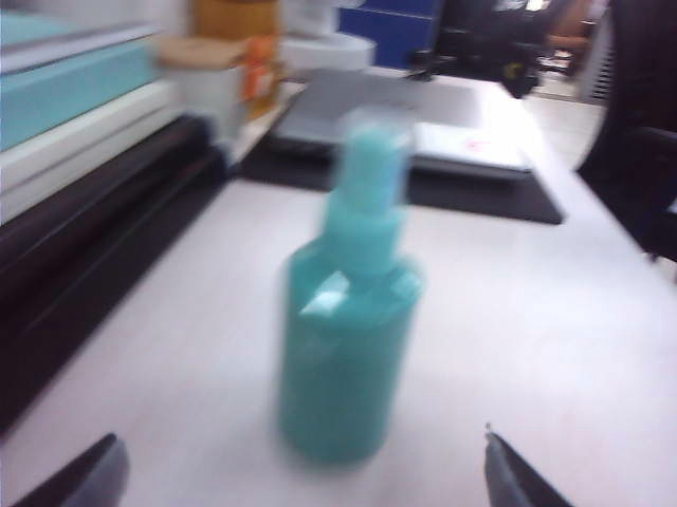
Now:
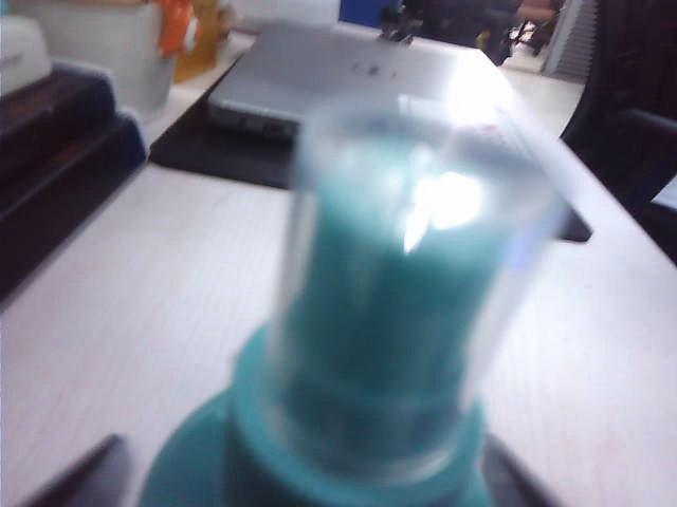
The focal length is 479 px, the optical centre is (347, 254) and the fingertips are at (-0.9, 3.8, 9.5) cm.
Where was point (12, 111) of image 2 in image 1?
[155, 143]
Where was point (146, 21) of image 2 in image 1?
[232, 77]
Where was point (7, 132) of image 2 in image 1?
[153, 157]
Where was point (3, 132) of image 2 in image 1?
[154, 155]
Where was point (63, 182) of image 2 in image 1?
[186, 189]
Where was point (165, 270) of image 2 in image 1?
[253, 242]
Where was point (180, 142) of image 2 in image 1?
[257, 162]
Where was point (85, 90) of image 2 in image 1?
[195, 129]
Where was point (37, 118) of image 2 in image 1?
[170, 148]
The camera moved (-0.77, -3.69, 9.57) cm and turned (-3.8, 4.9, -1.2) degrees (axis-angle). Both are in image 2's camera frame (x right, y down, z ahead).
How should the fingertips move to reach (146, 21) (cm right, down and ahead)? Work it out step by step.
Same point in image 1: (232, 77)
Lens distortion: small
Without the rotation = (232, 77) rotated by (3.8, -4.9, 1.2) degrees = (188, 32)
Disparity in x = 188 − 146 = 42 px
Pixels from centre = 188 − 347 = -159 px
Depth = (focal length × move right − pixels from centre × move ahead) ÷ disparity = (479 × (-0.77) − (-159) × 9.57) ÷ 42 = (-368.83 − (-1521.63)) ÷ 42 = 1152.8 ÷ 42 = 27.4 cm
Right of the camera = (x − centre x) × depth ÷ focal length = (146 − 347) × 27.4 ÷ 479 = -11.5 cm
Down from the camera = (y − centre y) × depth ÷ focal length = (21 − 254) × 27.4 ÷ 479 = -13.3 cm
Offset = (right, down, depth) − fingertips = (-11.5, -13.3, 27.4) − (-0.9, 3.8, 9.5) = (-10.6, -17.1, 17.9) cm
If I closed now, would that point be between the fingertips? no
